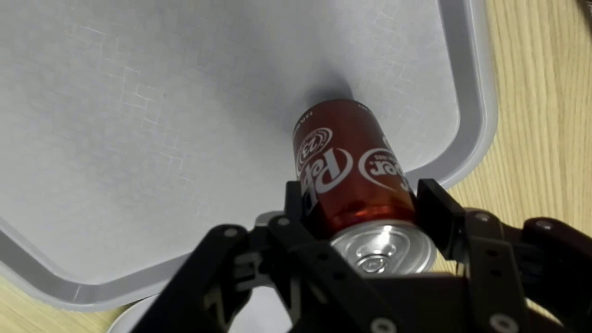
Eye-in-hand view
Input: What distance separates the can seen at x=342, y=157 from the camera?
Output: 16.0 centimeters
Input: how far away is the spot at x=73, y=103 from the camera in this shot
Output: 23.2 centimeters
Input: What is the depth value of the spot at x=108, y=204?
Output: 27.7 centimeters
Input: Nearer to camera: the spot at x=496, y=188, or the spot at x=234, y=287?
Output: the spot at x=234, y=287
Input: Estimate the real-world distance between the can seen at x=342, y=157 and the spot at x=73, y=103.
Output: 19.3 centimeters
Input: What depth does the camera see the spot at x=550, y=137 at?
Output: 27.0 centimeters
